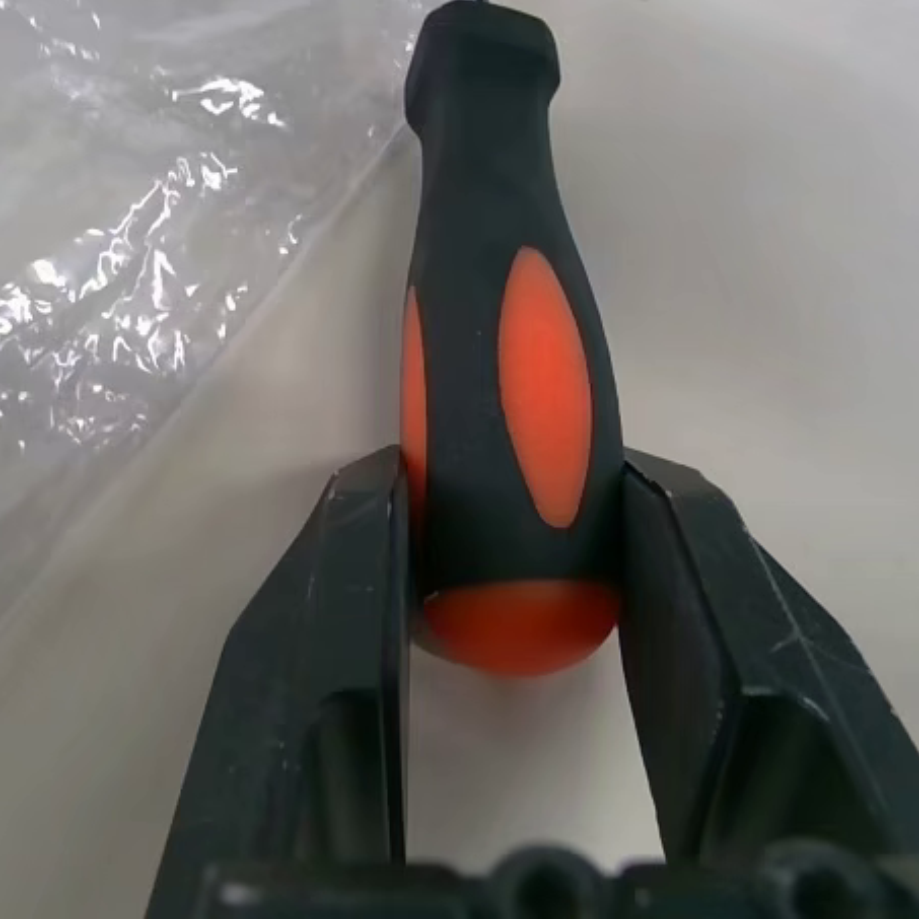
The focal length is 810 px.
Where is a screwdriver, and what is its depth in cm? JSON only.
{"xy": [510, 410], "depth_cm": 8.3}
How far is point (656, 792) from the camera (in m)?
0.07
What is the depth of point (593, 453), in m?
0.08
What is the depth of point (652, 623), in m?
0.07
